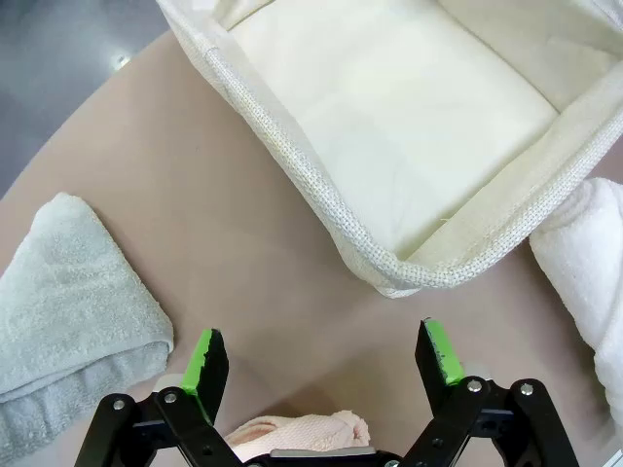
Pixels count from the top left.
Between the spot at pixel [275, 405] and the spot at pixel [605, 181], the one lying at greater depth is the spot at pixel [275, 405].
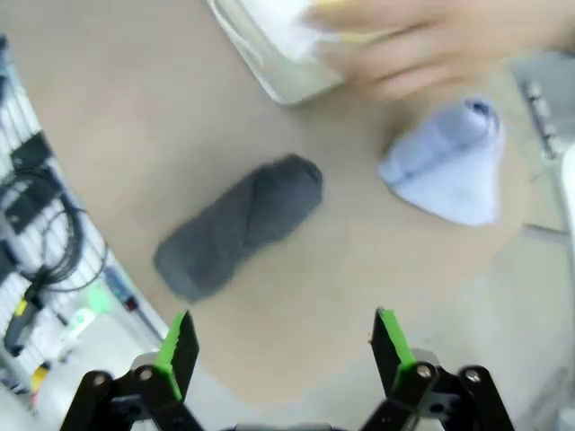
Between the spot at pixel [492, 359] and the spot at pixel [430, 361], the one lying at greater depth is the spot at pixel [492, 359].
